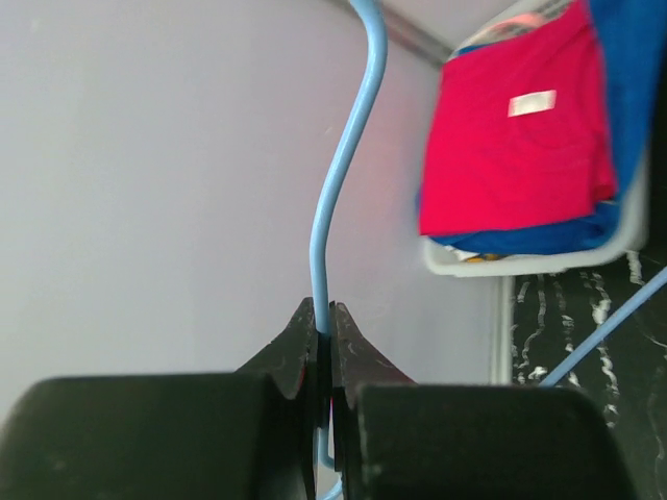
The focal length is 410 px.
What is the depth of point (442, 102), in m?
0.542
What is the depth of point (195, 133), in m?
0.422
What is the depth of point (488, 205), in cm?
45.8
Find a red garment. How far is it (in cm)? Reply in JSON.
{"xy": [503, 172], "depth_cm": 45.2}
